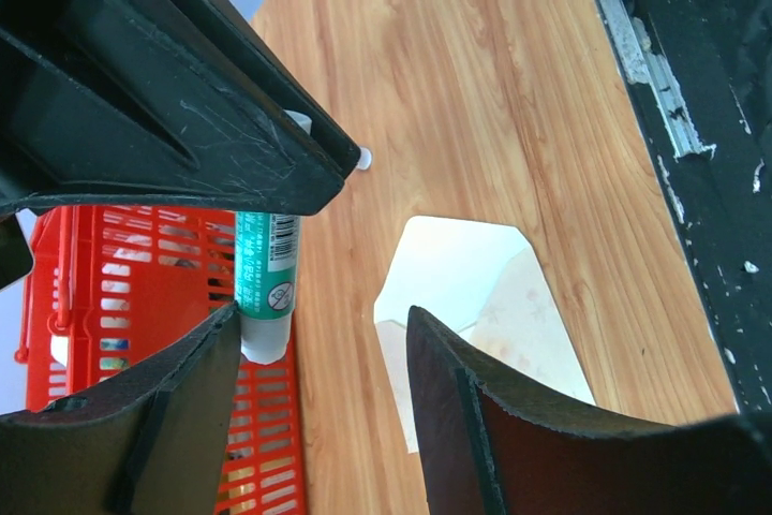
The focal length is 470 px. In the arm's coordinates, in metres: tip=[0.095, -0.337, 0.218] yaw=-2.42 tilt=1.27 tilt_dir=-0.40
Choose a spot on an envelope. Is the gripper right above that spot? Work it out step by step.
Envelope: at (465, 274)
Going straight down, the gripper lands at: (323, 316)
Error right in the picture: about -0.099 m, after correcting for the viewing angle (in raw pixels, the point is right of the landing spot)
Error up in the picture: about 0.039 m
Picture right, in the arm's axes = (cos(yaw), sin(yaw)) = (cos(-2.42), sin(-2.42)) = (-0.751, -0.661)
Picture up, in the arm's axes = (-sin(yaw), cos(yaw)) = (0.661, -0.751)
Move = error right * picture right + error up * picture up = -0.099 * (-0.751, -0.661) + 0.039 * (0.661, -0.751) = (0.100, 0.036) m
Target = tip + move = (0.095, -0.337) + (0.100, 0.036) = (0.195, -0.301) m
Length of the move = sqrt(0.100^2 + 0.036^2) = 0.106 m
Lined up (within 0.02 m)? 0.106 >= 0.02, so no
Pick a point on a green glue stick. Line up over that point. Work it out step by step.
Green glue stick: at (267, 233)
Going straight down, the gripper lands at: (323, 316)
Error right in the picture: about 0.009 m, after correcting for the viewing angle (in raw pixels, the point is left of the landing spot)
Error up in the picture: about 0.023 m
Picture right, in the arm's axes = (cos(yaw), sin(yaw)) = (cos(-2.42), sin(-2.42)) = (-0.751, -0.661)
Picture up, in the arm's axes = (-sin(yaw), cos(yaw)) = (0.661, -0.751)
Move = error right * picture right + error up * picture up = 0.009 * (-0.751, -0.661) + 0.023 * (0.661, -0.751) = (0.008, -0.023) m
Target = tip + move = (0.095, -0.337) + (0.008, -0.023) = (0.103, -0.360) m
Length of the move = sqrt(0.008^2 + (-0.023)^2) = 0.024 m
Lined up before moving (within 0.02 m)? 0.024 >= 0.02, so no
